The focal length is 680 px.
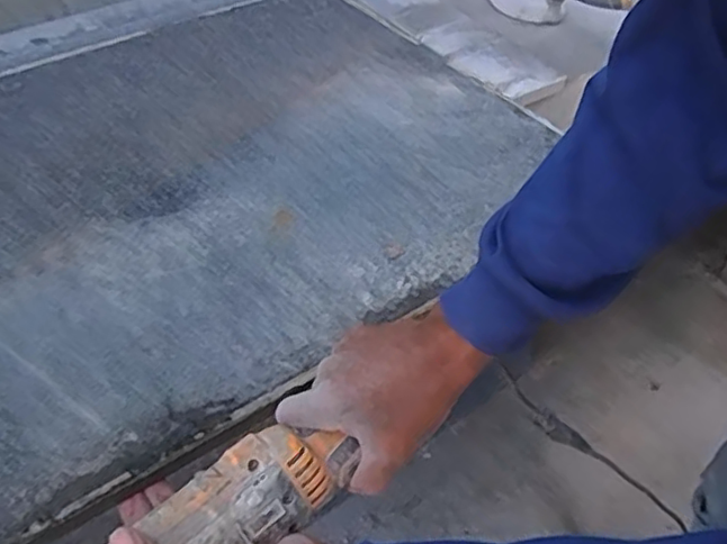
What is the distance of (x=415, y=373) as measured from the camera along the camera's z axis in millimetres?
434

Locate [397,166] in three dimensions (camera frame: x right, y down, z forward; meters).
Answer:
(0.035, -0.106, 0.684)

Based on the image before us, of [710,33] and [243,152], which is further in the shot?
[243,152]

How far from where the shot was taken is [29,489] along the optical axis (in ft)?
1.472

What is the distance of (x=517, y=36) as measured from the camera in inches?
35.21

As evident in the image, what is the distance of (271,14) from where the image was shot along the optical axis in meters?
0.927

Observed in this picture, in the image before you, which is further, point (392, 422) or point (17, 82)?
point (17, 82)

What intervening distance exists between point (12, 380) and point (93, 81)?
0.434 meters

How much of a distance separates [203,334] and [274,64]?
42.8cm

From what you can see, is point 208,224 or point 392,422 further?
point 208,224

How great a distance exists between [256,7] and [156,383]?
0.626 metres

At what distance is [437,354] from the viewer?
435 millimetres

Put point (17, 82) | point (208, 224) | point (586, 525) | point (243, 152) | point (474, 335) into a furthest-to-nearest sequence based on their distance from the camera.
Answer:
point (586, 525) > point (17, 82) > point (243, 152) > point (208, 224) > point (474, 335)

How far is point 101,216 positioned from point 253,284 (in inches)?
6.91

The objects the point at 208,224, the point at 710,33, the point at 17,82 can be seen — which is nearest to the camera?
the point at 710,33

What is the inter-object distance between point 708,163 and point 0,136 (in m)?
0.689

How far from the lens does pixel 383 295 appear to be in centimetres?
56.2

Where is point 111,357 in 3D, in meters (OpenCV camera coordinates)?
(-0.190, 0.065, 0.519)

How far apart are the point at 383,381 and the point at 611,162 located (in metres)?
0.192

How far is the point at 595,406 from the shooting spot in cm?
147.2

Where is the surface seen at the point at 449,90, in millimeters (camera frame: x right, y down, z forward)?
(100, -212, 791)

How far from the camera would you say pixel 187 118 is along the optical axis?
29.41 inches

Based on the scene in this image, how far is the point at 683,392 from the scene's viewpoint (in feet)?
4.818
